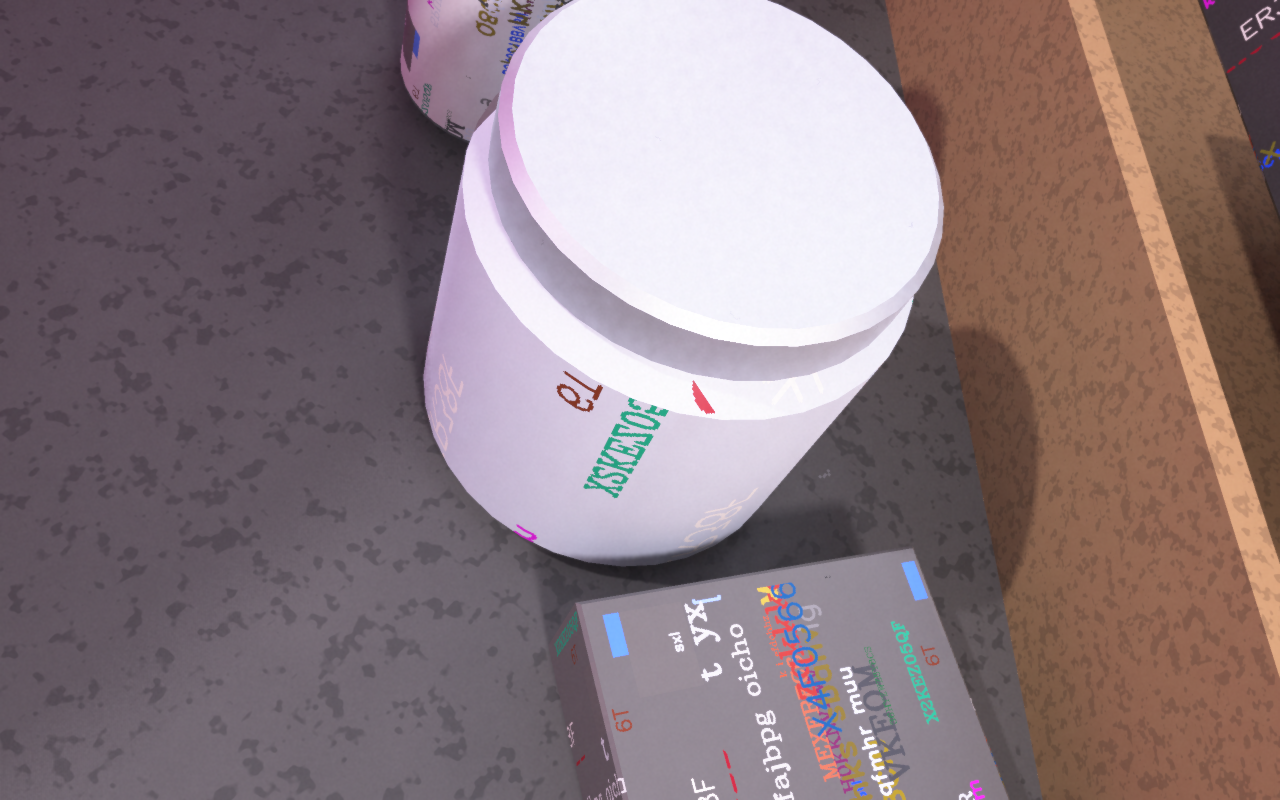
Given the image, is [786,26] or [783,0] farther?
[783,0]

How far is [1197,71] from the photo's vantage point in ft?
1.322

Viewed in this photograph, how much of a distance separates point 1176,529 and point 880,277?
0.086 metres

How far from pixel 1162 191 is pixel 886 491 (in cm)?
16.2

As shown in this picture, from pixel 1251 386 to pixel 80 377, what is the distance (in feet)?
1.021

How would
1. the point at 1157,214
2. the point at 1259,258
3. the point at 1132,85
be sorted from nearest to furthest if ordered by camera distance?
the point at 1157,214 < the point at 1259,258 < the point at 1132,85

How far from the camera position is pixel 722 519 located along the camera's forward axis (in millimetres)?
237

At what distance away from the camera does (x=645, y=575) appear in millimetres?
254

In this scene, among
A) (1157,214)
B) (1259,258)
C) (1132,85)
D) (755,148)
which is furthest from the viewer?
(1132,85)

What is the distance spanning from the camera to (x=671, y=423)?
0.192m

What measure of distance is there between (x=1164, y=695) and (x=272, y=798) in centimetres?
17.1

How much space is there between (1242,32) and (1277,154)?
3.8 centimetres

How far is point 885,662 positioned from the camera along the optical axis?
0.227 m

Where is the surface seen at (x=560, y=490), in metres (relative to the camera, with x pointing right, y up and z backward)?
(-0.016, -0.018, -0.222)

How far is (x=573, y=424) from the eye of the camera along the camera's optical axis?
20.1 cm

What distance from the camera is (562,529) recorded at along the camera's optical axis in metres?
0.235

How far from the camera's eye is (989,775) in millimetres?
221

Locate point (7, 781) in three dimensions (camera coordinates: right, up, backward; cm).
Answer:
(-11.3, -6.8, -20.2)

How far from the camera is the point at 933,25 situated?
1.129ft

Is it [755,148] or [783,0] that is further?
[783,0]

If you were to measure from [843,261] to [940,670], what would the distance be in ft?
0.303

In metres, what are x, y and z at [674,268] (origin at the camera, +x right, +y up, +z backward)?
(0.005, 0.021, -0.178)
